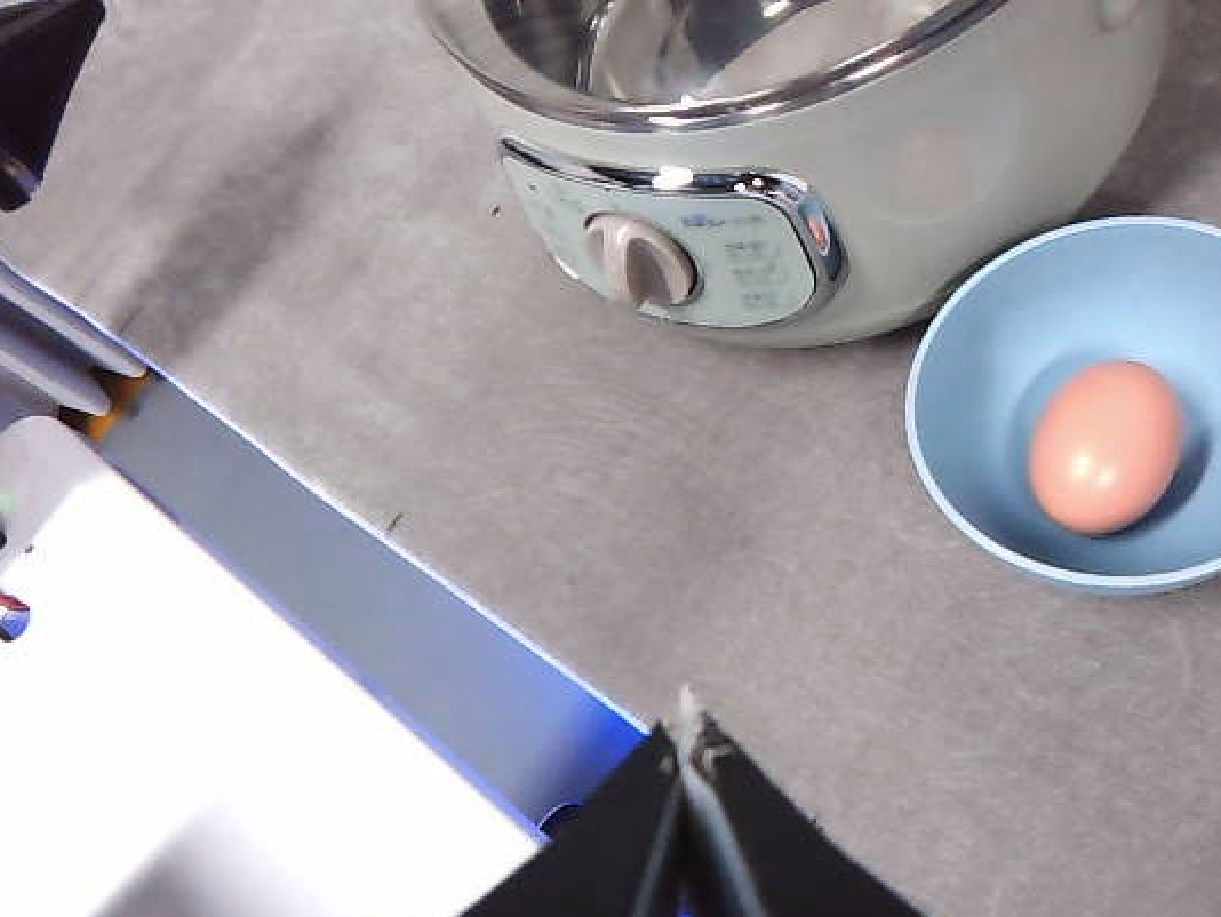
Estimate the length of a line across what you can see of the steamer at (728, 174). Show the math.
Physical size ≈ 20.4 cm
Endpoints: (506, 174), (1107, 174)
Size in the image = 1107 - 506 = 601 px
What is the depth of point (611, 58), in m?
0.41
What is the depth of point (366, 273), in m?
0.50
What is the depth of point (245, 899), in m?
0.40
